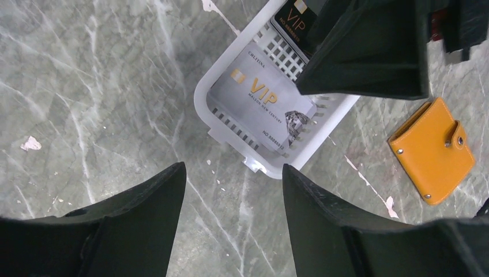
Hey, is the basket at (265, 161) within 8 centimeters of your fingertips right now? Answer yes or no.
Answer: yes
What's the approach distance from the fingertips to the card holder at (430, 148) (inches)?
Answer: 3.6 inches
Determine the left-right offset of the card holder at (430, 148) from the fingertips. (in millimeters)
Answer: right by 217 millimeters
